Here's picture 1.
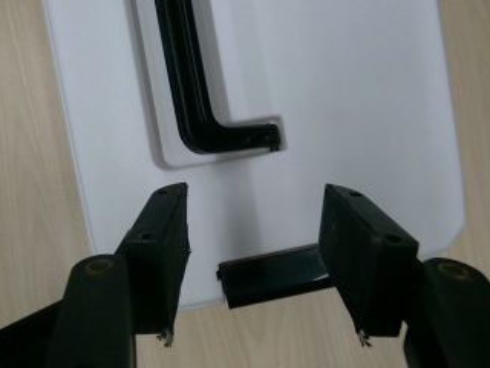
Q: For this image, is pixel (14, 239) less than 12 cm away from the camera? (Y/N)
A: N.
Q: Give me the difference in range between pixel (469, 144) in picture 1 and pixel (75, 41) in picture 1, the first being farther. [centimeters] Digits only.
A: 18.7
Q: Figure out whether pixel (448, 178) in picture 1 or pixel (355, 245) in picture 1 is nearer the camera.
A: pixel (355, 245) in picture 1
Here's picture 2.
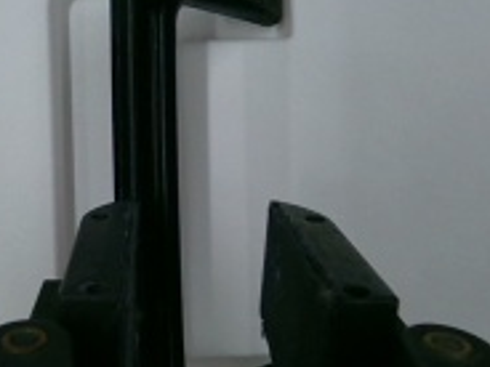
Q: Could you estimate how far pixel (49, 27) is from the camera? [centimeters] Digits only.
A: 14.0
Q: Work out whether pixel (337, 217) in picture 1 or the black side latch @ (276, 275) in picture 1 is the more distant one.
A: black side latch @ (276, 275) in picture 1
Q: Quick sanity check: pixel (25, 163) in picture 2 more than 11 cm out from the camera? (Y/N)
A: Y.
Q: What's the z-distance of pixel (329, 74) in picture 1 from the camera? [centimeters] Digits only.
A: 15.4
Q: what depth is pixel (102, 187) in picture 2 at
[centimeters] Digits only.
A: 14.1
